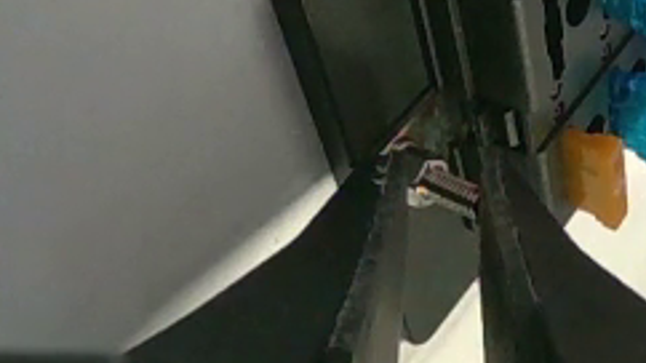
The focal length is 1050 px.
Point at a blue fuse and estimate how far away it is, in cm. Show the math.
Location: (633, 94)
Edges: (637, 73), (637, 156)
Span in pixels = 156 - 73 = 83 px
Real span: about 1.4 cm
Distance = focal length * real span / span in pixels = 1050 * 1.4 / 83 = 17.7 cm
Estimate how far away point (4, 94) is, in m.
0.10
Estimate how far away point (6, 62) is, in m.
0.10
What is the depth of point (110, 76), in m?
0.12
